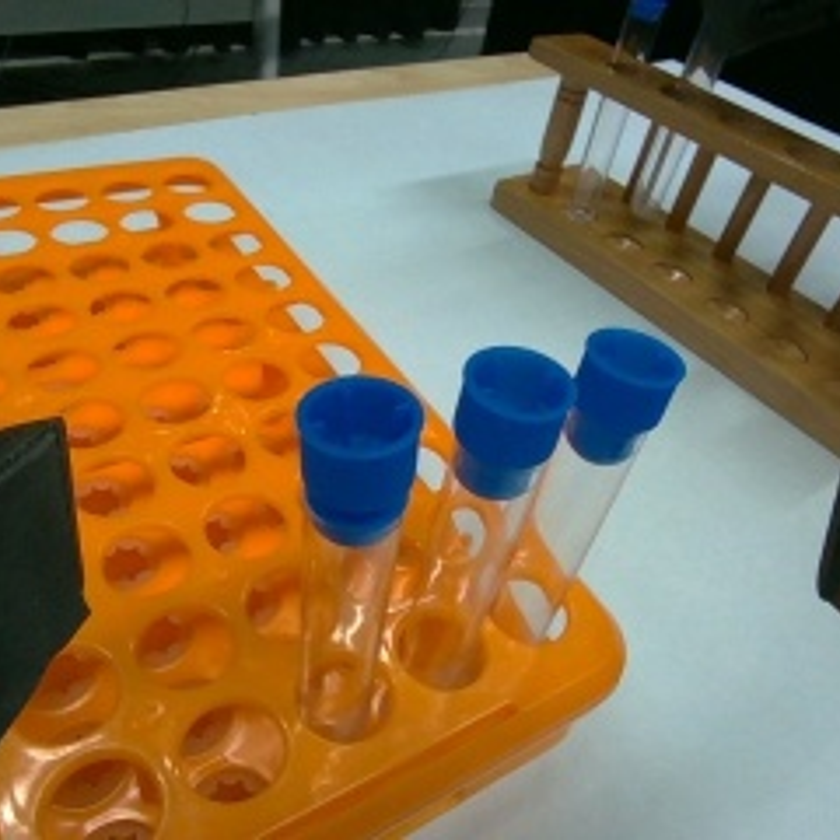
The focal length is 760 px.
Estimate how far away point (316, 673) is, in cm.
12.8
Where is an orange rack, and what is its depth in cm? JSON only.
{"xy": [92, 295], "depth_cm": 22.3}
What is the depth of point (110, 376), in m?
0.198
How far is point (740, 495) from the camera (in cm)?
26.8
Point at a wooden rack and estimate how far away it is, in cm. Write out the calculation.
Position in the image: (838, 379)
Opposite edges: (733, 376), (837, 155)
Span in pixels = √((837 - 733)² + (376 - 155)²) = 244 px
True span ≈ 9.1 cm
Distance from the camera = focal length · true span / span in pixels = 760 · 9.1 / 244 = 28.3 cm
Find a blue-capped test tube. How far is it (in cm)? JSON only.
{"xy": [358, 418], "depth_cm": 9.8}
